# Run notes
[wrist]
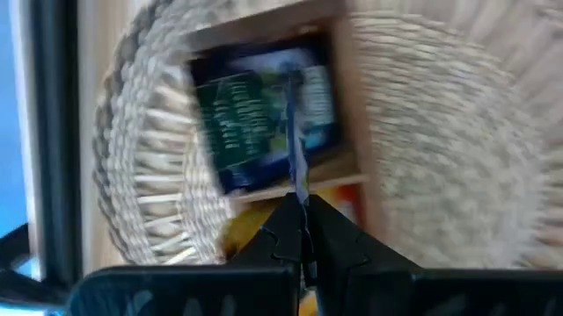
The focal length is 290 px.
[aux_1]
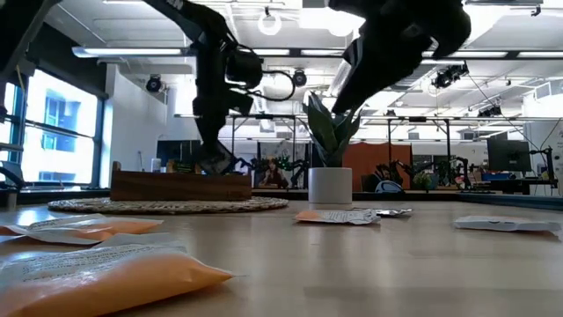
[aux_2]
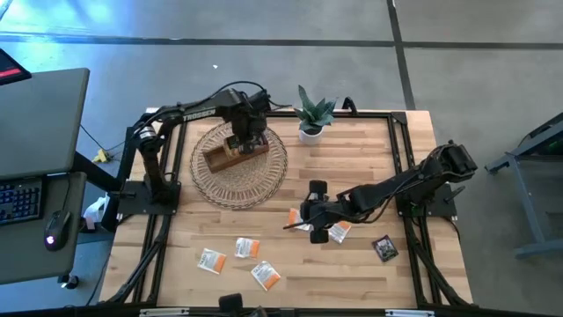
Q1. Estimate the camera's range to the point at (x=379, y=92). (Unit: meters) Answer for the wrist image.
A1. roughly 0.180 m

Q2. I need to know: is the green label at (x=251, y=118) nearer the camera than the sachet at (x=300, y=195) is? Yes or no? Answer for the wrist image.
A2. no

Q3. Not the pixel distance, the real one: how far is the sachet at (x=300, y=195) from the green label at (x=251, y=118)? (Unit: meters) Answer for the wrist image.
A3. roughly 0.055 m

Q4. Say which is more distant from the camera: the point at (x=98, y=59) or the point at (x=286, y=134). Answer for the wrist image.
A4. the point at (x=98, y=59)

